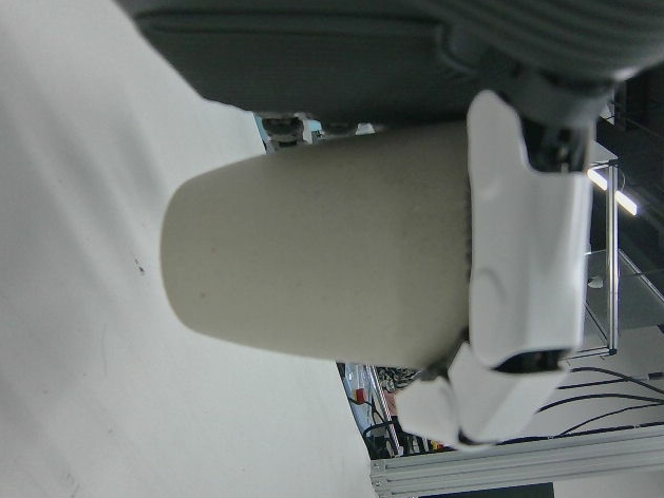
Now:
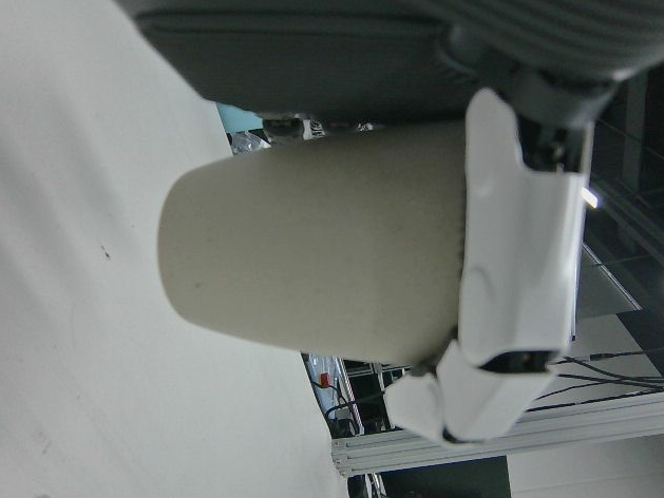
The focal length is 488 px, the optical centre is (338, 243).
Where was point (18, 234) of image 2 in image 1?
[45, 249]
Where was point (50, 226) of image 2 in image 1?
[80, 239]
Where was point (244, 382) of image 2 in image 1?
[282, 403]
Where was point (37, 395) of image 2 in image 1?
[64, 431]
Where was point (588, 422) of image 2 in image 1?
[649, 447]
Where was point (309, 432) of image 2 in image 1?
[347, 453]
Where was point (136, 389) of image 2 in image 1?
[172, 418]
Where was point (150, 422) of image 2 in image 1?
[187, 454]
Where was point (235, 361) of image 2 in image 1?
[274, 381]
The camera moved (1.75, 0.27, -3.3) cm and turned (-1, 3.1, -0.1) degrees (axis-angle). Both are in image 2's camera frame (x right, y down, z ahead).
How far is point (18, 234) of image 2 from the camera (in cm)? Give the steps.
Match in image 1: (45, 249)
Lens distortion: small
Corrected for the turn = (45, 249) rotated by (1, -3.1, 0.1) degrees = (8, 240)
Parallax in x = 8 - 18 = -10 px
Pixels from centre = 8 - 338 = -330 px
Depth = (focal length · move right - pixels from centre · move ahead) / parallax = (488 · 1.75 - (-330) · (-3.3)) / (-10) = (854 - 1089) / (-10) = -235 / (-10) = 23.5 cm
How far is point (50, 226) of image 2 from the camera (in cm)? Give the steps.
Match in image 1: (80, 239)
Lens distortion: small
Corrected for the turn = (80, 239) rotated by (1, -3.1, 0.1) degrees = (45, 230)
Parallax in x = 45 - 50 = -5 px, too small to triangulate
Depth by eye ≈ 26.7 cm
